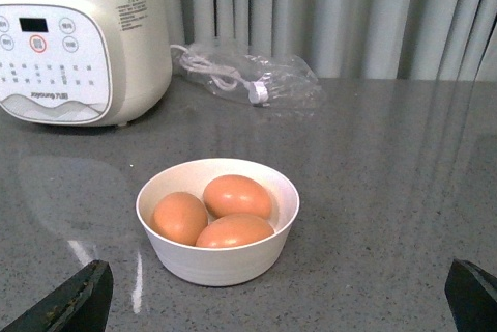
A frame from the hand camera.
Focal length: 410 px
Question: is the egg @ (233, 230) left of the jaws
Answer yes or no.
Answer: yes

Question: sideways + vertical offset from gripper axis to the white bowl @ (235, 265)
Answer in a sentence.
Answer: Move the gripper 1.0 centimeters to the left and 11.4 centimeters down.

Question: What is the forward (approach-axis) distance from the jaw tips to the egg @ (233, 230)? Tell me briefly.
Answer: About 14.8 centimeters along the axis.

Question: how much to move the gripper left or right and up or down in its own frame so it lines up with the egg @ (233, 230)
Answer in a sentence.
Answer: The gripper should go 1.2 centimeters to the left and 10.0 centimeters down.

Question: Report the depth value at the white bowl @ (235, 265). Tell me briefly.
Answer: Around 27.1 centimeters.

